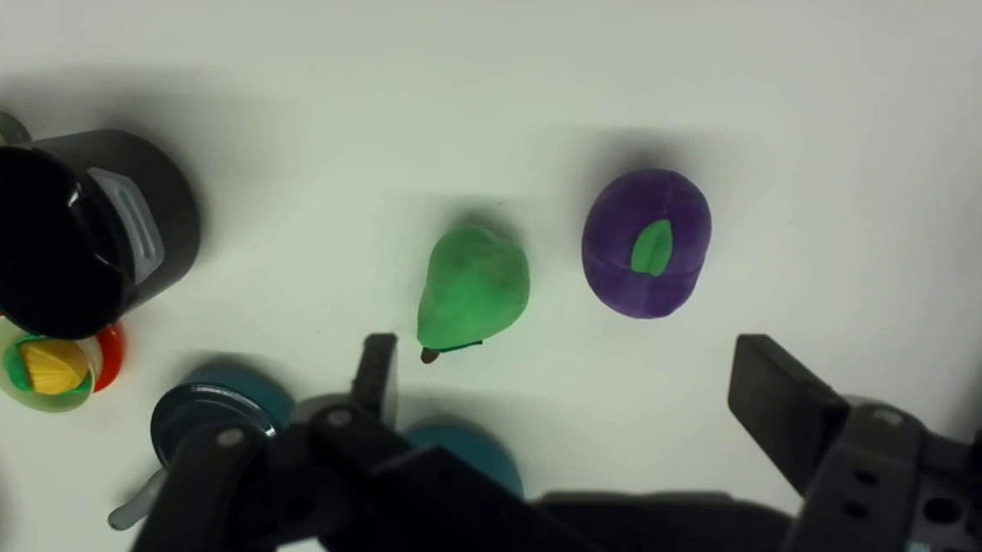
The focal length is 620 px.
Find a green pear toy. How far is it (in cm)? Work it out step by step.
Pixel: (477, 286)
Edge pixels: (462, 347), (490, 230)
Size in the image = √((490 − 462)² + (347 − 230)²) = 120 px
Actual size ≈ 7.0 cm
Distance from the camera = focal length × actual size / size in the image = 620 × 7.0 / 120 = 36.2 cm
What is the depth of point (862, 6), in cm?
30.8
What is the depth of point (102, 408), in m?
0.495
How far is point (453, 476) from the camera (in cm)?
9.3
